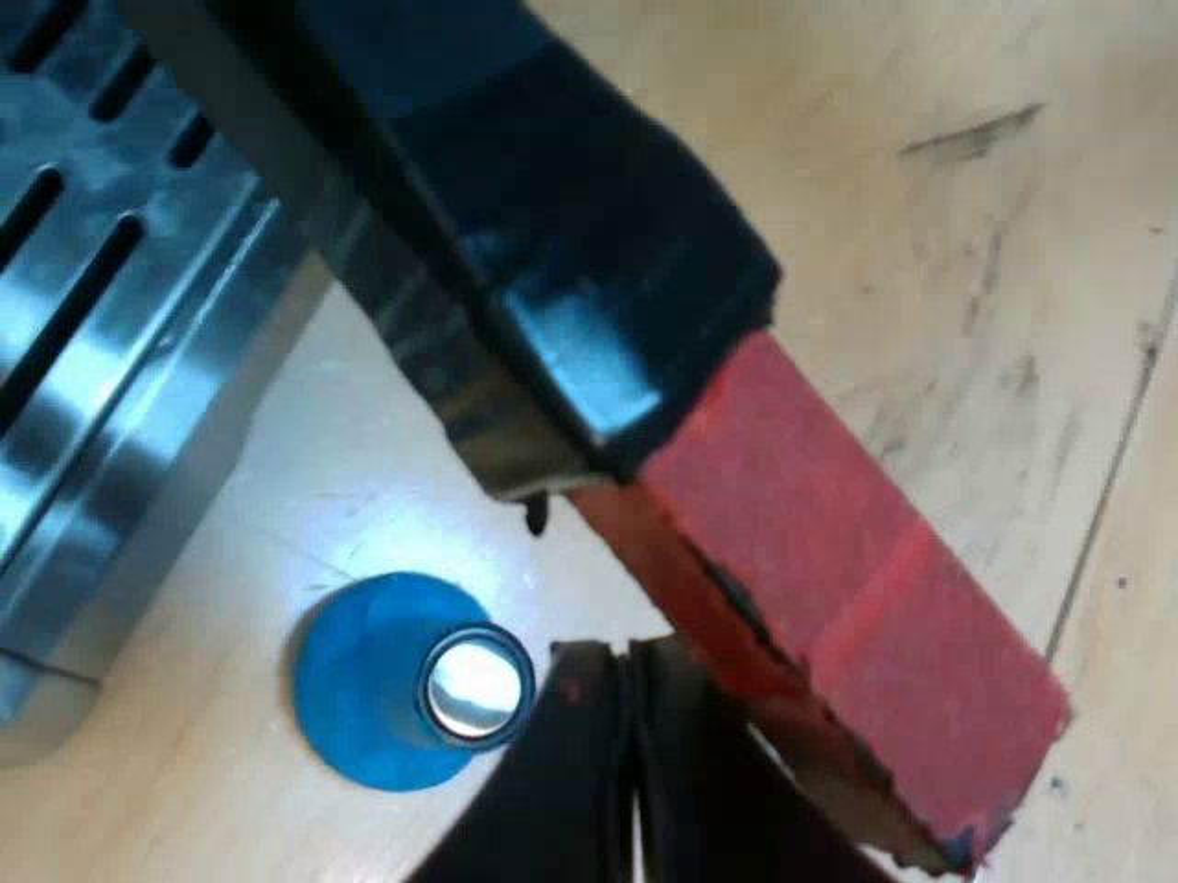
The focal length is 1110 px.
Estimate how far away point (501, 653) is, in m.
0.210
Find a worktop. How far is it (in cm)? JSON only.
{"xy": [958, 221], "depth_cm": 36.2}
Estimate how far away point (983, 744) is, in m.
0.090
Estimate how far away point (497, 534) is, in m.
0.286
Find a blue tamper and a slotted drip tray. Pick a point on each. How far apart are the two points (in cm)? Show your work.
Blue tamper: pixel (396, 687), depth ≈ 21.5 cm
Slotted drip tray: pixel (111, 350), depth ≈ 20.5 cm
Gap across the image ≈ 8.1 cm
Depth gap = 21.5 - 20.5 = 1.0 cm
Total distance = √(gap across the image² + depth gap²) = √(8.1² + 1.0²) = 8.2 cm
